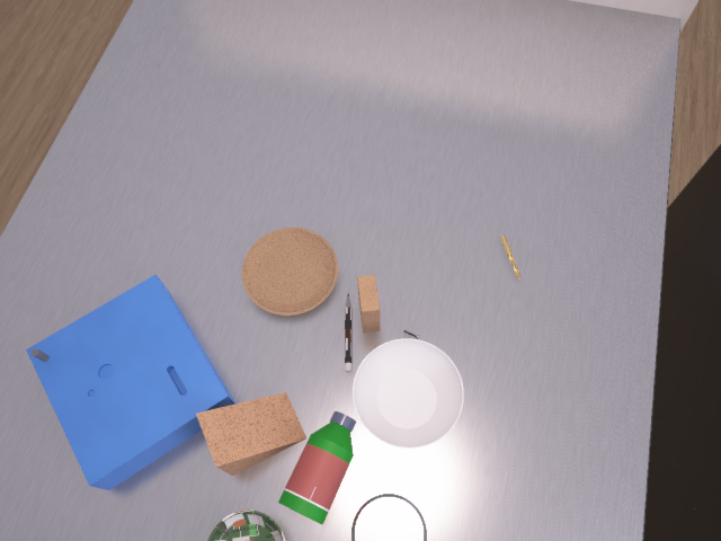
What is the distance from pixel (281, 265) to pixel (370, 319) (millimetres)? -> 166 millimeters
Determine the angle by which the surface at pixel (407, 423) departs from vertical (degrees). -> 87°
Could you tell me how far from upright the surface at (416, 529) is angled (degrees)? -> 89°
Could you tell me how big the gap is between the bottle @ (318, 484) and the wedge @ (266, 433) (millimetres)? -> 17 millimeters
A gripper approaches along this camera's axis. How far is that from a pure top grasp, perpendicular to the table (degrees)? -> 25°
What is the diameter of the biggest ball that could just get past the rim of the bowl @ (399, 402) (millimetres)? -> 132 millimeters
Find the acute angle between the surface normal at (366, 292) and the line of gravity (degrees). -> 0°
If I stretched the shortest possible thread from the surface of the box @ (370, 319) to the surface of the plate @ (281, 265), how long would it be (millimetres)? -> 37 millimeters
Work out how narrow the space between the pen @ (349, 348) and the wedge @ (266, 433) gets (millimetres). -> 79 millimeters
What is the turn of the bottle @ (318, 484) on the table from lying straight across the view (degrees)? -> 65°
